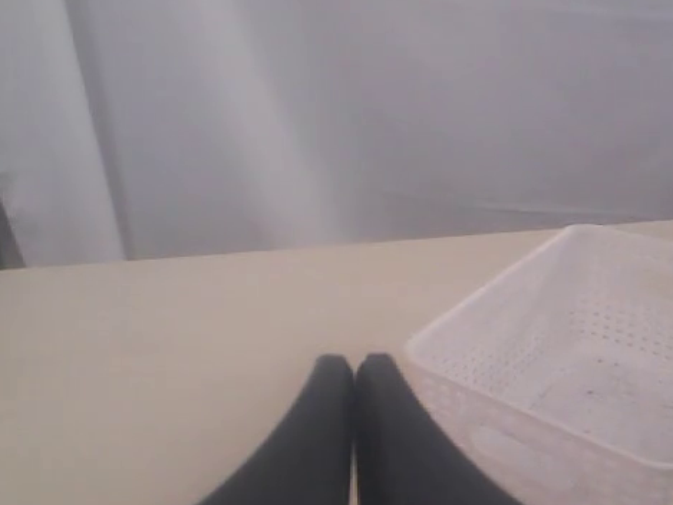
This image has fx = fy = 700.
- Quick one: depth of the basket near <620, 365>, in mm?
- Somewhere near 482 mm.
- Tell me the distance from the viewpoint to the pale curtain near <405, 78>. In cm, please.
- The depth is 93.7 cm.
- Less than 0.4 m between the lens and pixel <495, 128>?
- nope
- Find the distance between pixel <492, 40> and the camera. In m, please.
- Pixel <492, 40> sits about 0.921 m away.
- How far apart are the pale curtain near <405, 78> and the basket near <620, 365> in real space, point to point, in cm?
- About 56.0 cm, straight-line.
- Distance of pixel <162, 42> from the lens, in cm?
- I'd estimate 88.2 cm.
